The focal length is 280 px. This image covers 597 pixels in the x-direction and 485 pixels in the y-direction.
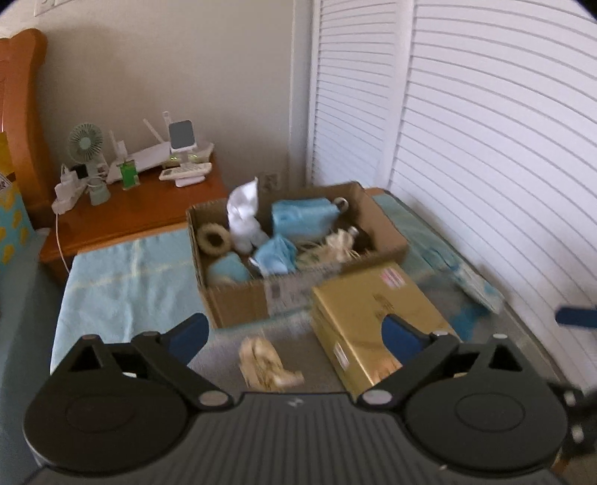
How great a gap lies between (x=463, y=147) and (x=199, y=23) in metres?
0.788

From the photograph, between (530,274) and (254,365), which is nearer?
(254,365)

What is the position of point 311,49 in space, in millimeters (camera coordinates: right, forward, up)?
(53, 725, 652)

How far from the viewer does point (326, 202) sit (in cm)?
35.7

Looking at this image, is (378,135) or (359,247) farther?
(378,135)

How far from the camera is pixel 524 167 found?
245 mm

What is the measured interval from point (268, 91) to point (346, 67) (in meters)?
0.307

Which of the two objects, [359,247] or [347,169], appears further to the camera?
[347,169]

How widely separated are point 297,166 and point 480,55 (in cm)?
80.5

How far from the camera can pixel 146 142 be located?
75.0cm

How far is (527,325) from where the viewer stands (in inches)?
10.72

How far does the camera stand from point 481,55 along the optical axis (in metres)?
0.238

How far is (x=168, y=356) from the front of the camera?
76mm

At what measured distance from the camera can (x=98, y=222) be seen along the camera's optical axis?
51.5 cm

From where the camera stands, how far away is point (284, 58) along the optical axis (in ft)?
2.446

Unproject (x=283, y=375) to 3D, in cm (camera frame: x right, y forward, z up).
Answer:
(-0.9, 20.4, -9.9)

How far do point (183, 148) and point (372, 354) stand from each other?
0.628 metres

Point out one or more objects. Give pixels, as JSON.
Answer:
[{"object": "fuzzy beige ring", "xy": [213, 238]}]
